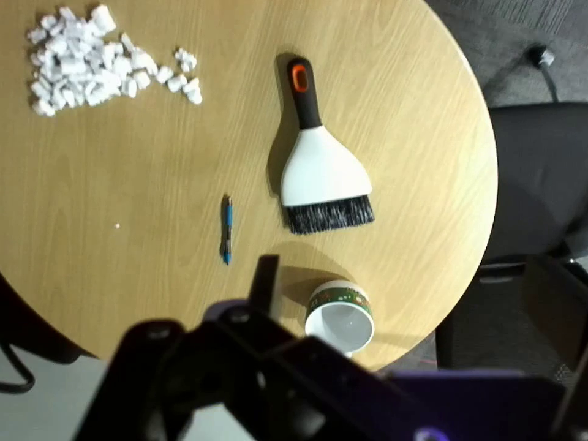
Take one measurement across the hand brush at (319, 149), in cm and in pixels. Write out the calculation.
Physical size ≈ 28.8 cm
Opposite edges: (304, 58), (332, 229)
Size in the image = √((332 − 304)² + (229 − 58)²) = 173 px
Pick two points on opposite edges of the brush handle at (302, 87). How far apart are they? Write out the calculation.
Physical size ≈ 10.4 cm
Opposite edges: (297, 57), (310, 128)
Size in the image = √((310 − 297)² + (128 − 57)²) = 72 px
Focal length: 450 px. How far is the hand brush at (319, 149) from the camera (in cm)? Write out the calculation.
Distance from the camera = focal length × physical size / size in the image = 450 × 28.8 / 173 = 74.9 cm
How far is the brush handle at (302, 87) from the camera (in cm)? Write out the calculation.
Distance from the camera = focal length × physical size / size in the image = 450 × 10.4 / 72 = 65.0 cm
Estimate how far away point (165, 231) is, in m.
0.805
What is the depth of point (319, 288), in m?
0.843
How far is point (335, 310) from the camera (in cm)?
83.1
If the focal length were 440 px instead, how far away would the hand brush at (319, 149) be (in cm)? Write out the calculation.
Distance from the camera = focal length × physical size / size in the image = 440 × 28.8 / 173 = 73.2 cm
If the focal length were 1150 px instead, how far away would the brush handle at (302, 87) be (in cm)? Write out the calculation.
Distance from the camera = focal length × physical size / size in the image = 1150 × 10.4 / 72 = 166.1 cm
